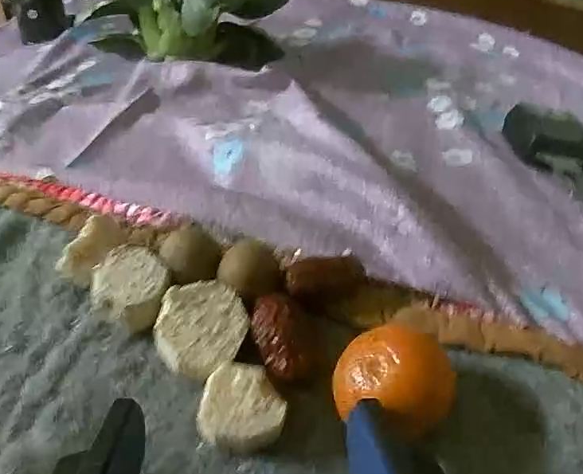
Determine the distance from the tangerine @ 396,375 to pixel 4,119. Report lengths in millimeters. 328 mm.
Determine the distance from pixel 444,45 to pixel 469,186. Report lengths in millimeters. 253 mm.
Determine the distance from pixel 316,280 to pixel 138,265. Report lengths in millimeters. 61 mm.
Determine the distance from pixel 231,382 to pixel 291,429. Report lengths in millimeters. 24 mm.
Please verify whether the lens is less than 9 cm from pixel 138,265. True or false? False.
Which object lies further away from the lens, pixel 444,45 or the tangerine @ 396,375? Pixel 444,45.
